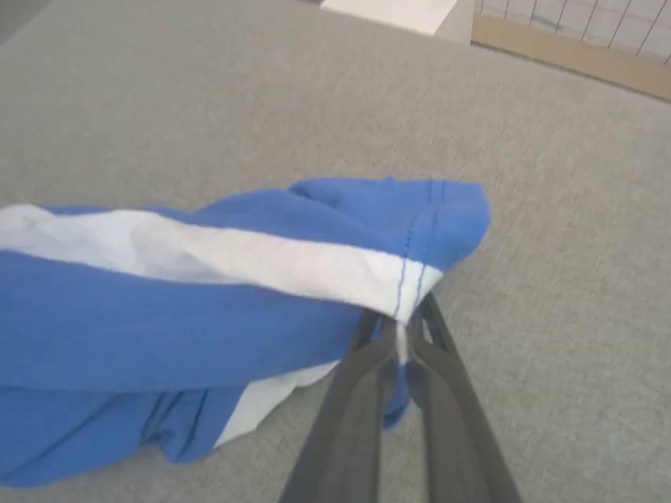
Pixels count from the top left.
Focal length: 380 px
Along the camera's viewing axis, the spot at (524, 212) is 19.1 centimetres out.
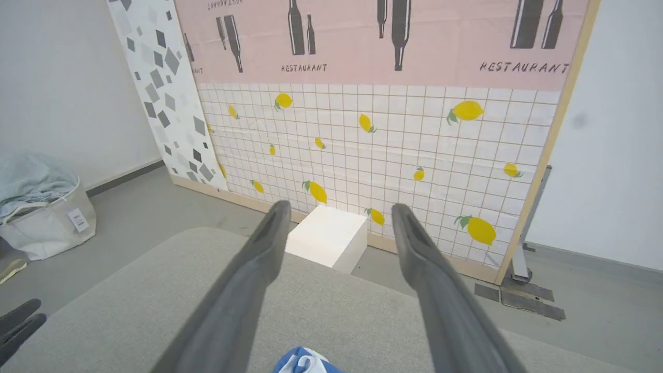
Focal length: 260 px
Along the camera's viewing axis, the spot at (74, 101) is 137.7 centimetres out.
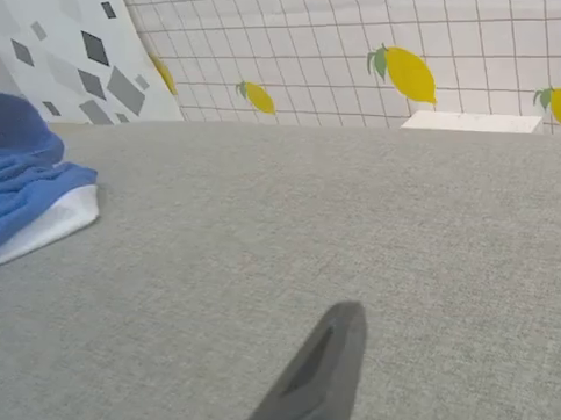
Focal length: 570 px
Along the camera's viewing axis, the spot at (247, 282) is 25.4 centimetres out.
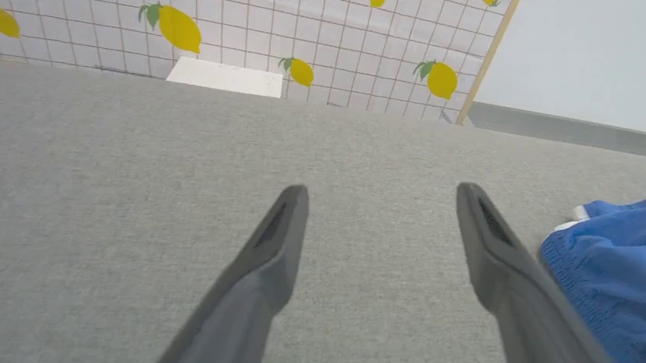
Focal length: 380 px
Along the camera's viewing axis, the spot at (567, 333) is 6.0 centimetres out.
